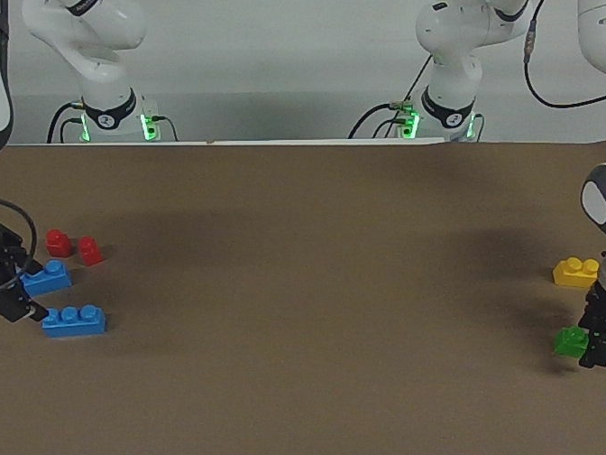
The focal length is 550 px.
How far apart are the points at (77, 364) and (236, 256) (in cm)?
34.1
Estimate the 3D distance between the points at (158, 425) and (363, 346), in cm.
36.5
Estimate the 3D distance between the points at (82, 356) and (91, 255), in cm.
19.7
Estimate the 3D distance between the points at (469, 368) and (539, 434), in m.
0.14
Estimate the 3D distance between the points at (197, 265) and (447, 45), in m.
0.68
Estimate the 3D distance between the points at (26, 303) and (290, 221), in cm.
53.4
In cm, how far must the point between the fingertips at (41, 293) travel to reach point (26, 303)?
7.3
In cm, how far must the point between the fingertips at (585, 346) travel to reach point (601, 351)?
10.7
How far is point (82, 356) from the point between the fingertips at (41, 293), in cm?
16.6
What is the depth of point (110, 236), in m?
1.08
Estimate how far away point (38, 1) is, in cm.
108.6
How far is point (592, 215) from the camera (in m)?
0.80
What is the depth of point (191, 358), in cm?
94.2
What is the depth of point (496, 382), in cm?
92.5
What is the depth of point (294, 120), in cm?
202.2
